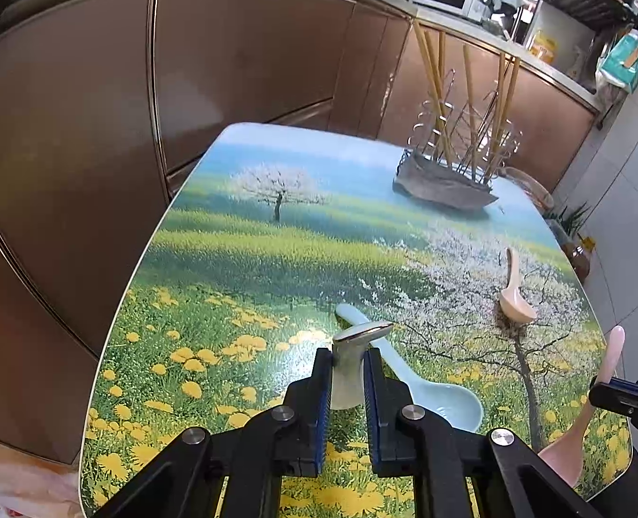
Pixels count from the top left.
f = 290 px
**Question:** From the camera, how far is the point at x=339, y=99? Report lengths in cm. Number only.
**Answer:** 79.6

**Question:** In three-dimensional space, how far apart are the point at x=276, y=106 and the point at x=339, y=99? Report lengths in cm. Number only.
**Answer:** 31.5

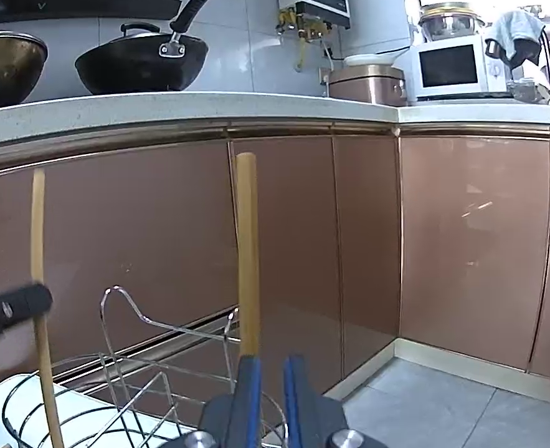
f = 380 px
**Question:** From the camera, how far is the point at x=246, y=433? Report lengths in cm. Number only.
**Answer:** 7.8

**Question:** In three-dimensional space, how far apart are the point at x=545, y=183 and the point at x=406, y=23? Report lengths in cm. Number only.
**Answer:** 103.1

